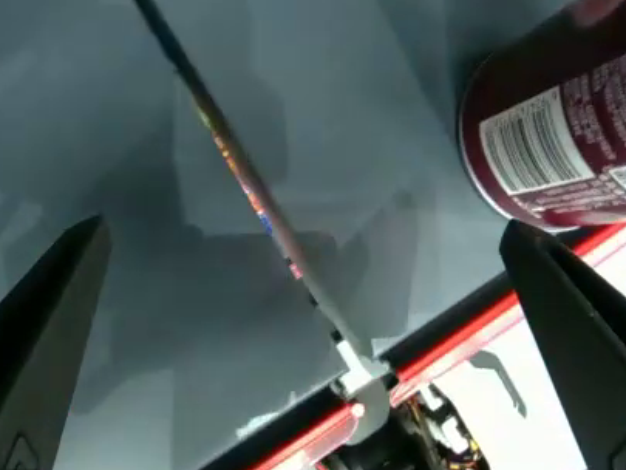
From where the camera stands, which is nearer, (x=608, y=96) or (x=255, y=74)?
(x=608, y=96)

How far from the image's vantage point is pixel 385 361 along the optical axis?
173mm

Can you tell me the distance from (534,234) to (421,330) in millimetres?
68

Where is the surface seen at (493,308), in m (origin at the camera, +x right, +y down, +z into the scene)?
(0.062, 0.025, 0.178)

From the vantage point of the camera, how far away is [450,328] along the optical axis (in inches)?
6.96

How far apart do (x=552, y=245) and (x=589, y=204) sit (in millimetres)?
39

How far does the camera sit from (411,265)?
0.175m

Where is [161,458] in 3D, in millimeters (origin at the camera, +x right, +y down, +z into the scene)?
(-47, 70, 151)

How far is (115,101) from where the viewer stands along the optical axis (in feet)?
0.519

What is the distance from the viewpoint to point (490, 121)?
163mm

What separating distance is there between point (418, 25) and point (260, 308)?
0.370ft

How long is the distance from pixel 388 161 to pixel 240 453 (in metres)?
0.109

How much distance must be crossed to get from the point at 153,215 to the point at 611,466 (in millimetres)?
132

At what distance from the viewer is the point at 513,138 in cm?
15.5

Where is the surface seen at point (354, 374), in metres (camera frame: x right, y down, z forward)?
(0.014, 0.046, 0.167)

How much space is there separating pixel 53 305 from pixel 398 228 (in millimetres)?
115

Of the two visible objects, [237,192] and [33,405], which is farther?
[237,192]

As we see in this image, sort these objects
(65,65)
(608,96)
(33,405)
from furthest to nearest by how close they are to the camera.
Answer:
(65,65) → (608,96) → (33,405)

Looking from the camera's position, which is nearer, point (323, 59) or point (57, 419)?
point (57, 419)

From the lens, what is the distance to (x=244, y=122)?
0.550ft

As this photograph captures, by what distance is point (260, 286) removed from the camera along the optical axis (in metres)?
0.164

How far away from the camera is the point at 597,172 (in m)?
0.134

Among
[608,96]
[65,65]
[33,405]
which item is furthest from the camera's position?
[65,65]
